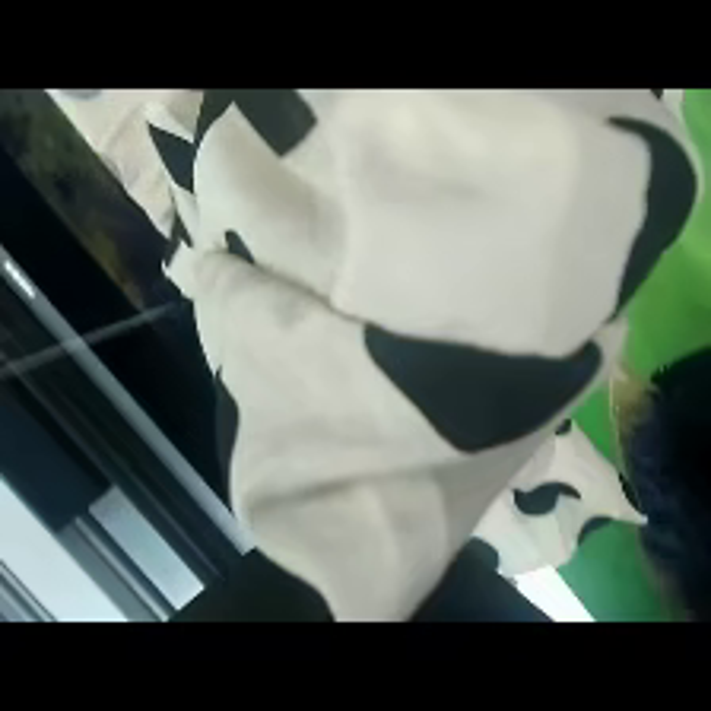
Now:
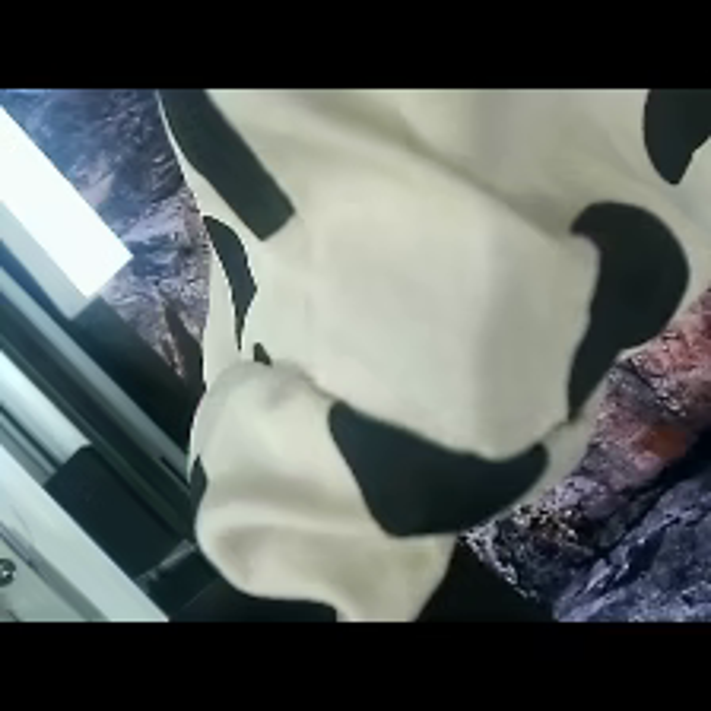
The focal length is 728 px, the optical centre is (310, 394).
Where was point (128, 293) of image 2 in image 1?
out of view
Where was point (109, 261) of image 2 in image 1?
out of view
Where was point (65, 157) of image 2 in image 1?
out of view
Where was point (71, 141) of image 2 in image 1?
out of view
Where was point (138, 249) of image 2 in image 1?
out of view
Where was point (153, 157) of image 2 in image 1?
out of view
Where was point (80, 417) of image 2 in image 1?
out of view
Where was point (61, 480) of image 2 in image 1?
out of view
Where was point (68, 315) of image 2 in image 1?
out of view
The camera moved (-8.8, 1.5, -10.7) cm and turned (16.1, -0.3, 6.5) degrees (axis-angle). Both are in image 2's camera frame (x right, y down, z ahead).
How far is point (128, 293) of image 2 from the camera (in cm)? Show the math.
Match in image 1: out of view, so can't triangulate
Depth ≈ 54.2 cm
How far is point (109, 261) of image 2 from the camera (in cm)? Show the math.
Match in image 1: out of view, so can't triangulate
Depth ≈ 54.3 cm
